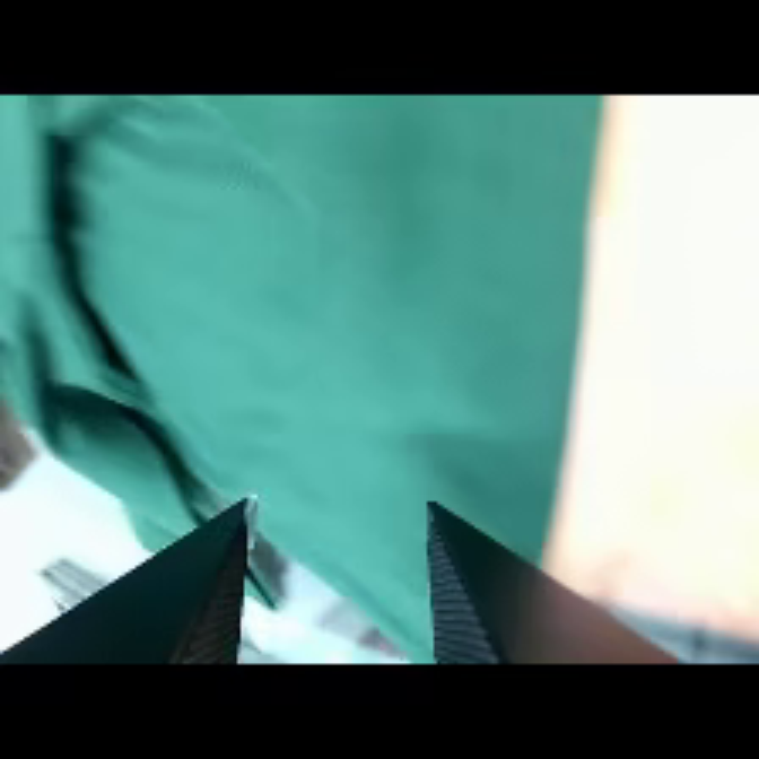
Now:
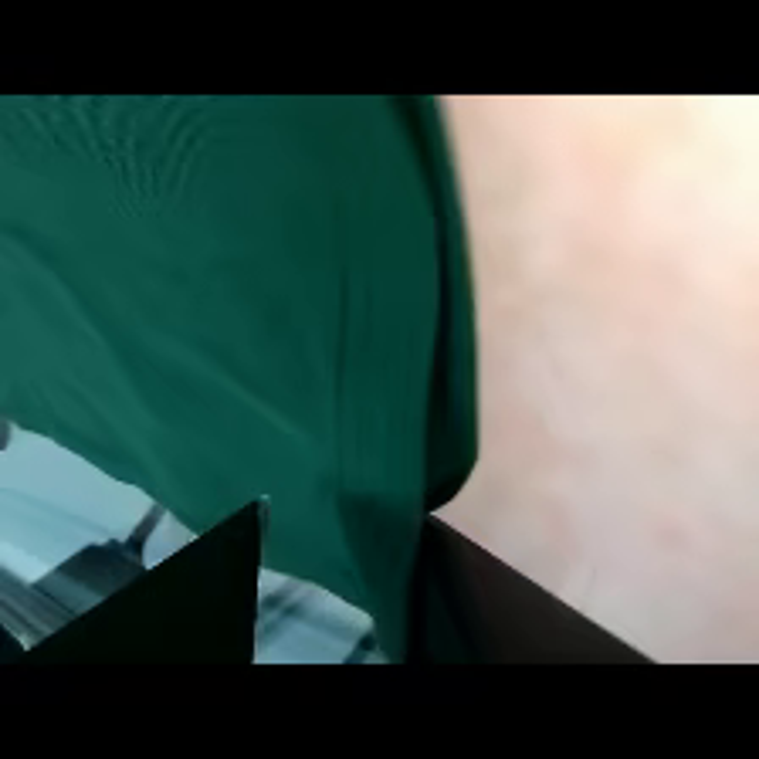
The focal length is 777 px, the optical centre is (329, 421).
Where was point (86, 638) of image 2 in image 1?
on the gripper
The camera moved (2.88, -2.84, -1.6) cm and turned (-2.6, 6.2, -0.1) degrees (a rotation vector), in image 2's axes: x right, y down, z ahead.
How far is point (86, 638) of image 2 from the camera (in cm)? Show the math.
Match in image 1: it moves with the camera, so can't triangulate
Estimated depth: about 14.3 cm
